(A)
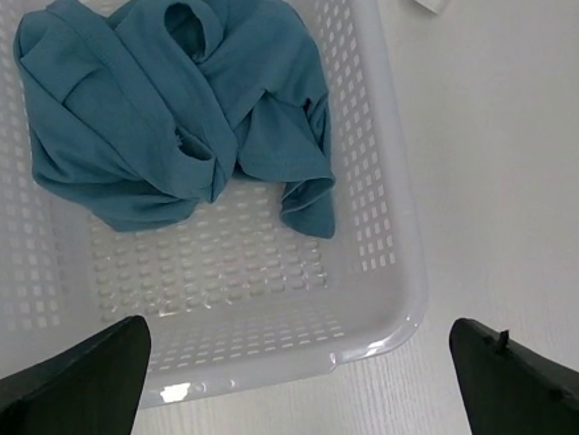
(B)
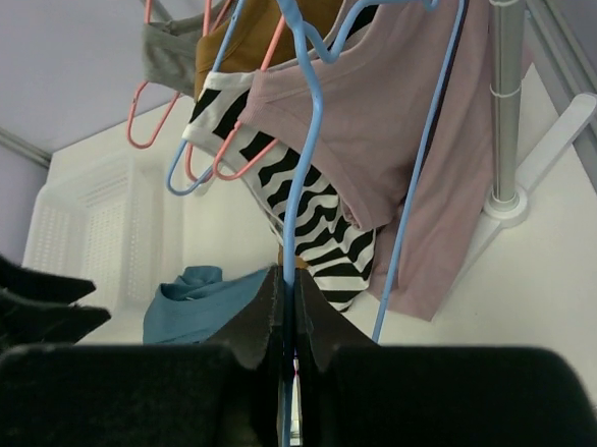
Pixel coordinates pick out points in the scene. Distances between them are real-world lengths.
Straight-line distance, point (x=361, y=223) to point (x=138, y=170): 500 mm.
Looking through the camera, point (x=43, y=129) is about 988 mm away.
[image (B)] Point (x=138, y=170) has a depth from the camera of 762 mm.
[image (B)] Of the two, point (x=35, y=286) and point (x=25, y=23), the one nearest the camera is point (x=35, y=286).
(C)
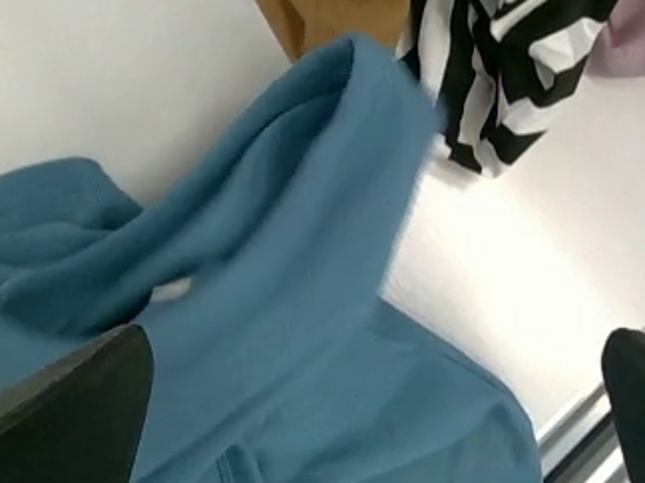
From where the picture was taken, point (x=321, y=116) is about 324 mm away.
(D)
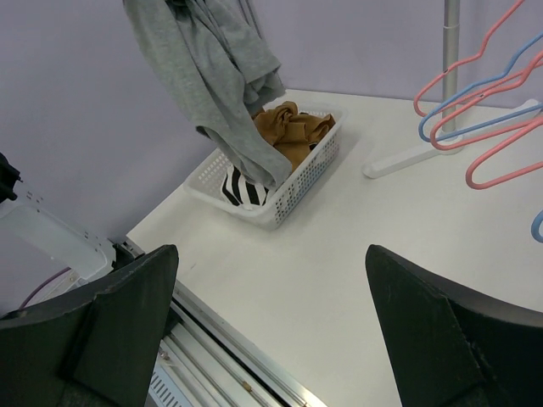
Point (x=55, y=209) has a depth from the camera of 518 mm.
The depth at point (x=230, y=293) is 639 mm.
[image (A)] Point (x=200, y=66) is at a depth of 358 mm.
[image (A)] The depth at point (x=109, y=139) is 357 mm.
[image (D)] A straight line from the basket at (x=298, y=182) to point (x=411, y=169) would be 242 mm long.
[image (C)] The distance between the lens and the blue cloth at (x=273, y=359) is 313 mm.
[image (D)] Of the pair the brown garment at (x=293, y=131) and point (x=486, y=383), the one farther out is the brown garment at (x=293, y=131).
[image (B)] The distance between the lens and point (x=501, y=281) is 510 mm.
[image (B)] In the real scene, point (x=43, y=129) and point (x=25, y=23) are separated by 321 mm, point to point.
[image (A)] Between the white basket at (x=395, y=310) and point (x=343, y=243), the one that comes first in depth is the white basket at (x=395, y=310).
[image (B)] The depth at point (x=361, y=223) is 453 mm.
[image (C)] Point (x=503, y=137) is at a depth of 388 mm.
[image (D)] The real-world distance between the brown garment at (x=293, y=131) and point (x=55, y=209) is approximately 457 mm.
